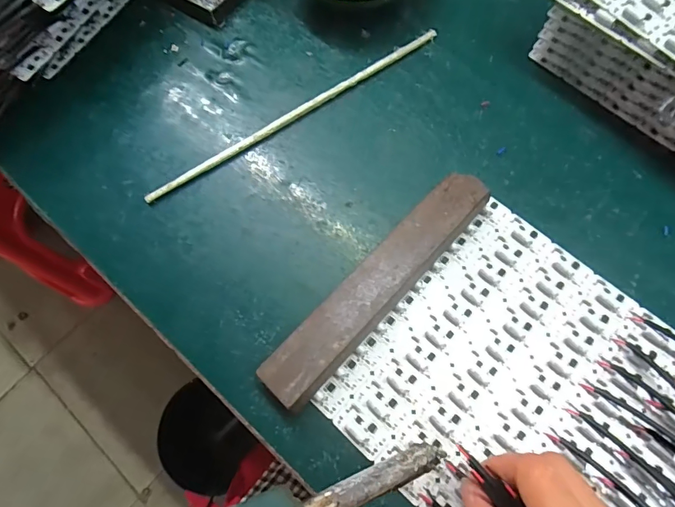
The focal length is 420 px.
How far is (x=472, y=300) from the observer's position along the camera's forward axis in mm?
289

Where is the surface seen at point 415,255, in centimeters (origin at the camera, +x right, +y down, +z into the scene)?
(5.2, 0.1, 28.6)

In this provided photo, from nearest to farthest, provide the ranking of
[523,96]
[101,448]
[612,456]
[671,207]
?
[612,456], [671,207], [523,96], [101,448]

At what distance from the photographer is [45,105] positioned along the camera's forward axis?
1.201 feet

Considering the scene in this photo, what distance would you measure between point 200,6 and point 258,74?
0.303ft

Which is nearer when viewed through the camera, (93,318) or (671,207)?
(671,207)

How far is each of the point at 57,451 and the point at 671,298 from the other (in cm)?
114.6

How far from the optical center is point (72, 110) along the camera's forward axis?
36.3cm

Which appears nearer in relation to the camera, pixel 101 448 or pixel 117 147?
pixel 117 147

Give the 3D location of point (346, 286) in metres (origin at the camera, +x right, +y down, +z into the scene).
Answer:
(0.006, 0.022, 0.287)

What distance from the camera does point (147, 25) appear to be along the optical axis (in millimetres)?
395

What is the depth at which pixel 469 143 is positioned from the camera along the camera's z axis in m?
0.341

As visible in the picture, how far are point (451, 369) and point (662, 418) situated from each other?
131mm

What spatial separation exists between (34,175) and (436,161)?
32.4cm

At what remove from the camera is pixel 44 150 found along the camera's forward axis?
1.152ft

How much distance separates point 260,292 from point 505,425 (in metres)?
0.183

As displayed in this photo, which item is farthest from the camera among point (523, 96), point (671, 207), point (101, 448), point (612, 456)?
point (101, 448)

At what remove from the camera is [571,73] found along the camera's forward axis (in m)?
0.354

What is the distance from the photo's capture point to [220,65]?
374mm

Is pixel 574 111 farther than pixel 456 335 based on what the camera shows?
Yes

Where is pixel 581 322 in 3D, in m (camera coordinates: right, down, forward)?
(0.165, 0.047, 0.287)

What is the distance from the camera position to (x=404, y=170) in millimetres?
334

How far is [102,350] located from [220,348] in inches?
31.56
